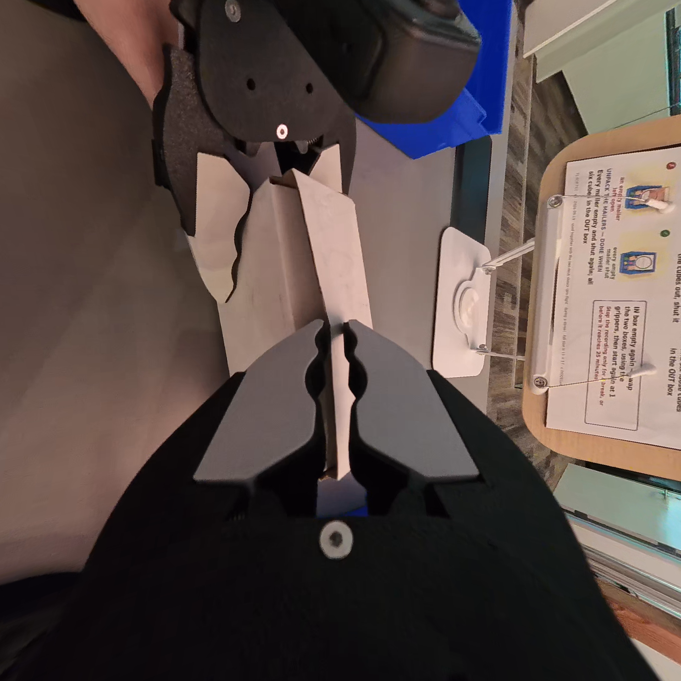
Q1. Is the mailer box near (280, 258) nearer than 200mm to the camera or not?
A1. yes

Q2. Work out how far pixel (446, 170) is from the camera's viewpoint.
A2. about 16.4in

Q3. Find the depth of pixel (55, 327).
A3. about 6.6in

